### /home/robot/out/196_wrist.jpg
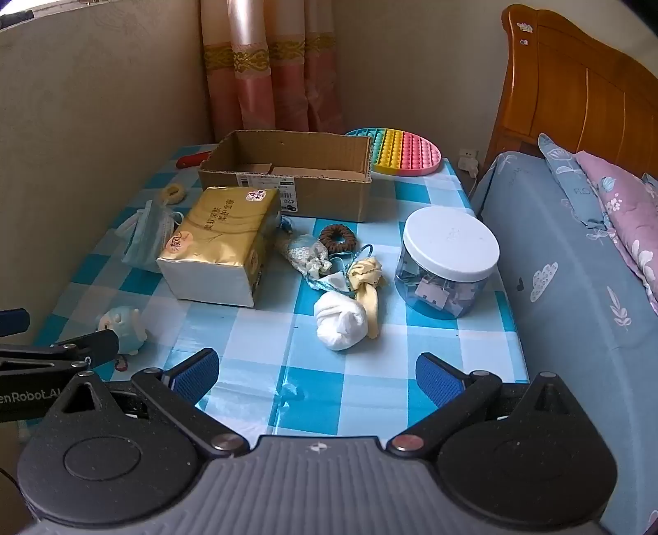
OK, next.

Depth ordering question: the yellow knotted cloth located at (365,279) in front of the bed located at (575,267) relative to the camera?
yes
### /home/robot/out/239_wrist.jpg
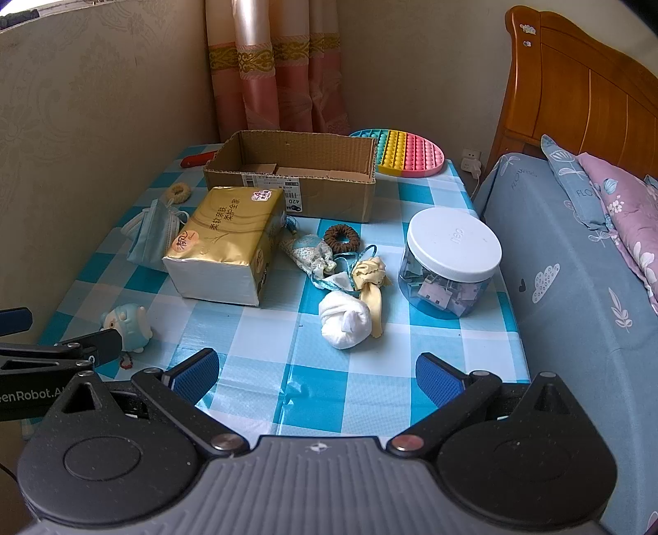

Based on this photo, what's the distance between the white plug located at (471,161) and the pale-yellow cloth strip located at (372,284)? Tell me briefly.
Roughly 1173 mm in a straight line.
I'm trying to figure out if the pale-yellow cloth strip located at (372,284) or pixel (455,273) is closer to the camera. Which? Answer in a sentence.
Pixel (455,273) is nearer.
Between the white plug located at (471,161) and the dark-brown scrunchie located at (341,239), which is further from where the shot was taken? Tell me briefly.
Looks like the white plug.
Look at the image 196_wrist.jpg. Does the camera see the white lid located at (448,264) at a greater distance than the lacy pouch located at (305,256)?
no
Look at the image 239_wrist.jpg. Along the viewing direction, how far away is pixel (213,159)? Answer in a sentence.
I'd say 387 mm.
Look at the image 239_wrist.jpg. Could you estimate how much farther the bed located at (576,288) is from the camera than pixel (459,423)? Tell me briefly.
Roughly 447 mm farther from the camera.
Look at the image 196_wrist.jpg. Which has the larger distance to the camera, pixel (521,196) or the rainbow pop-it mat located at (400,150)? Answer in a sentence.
The more distant is pixel (521,196).
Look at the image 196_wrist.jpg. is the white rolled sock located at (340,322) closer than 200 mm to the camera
no
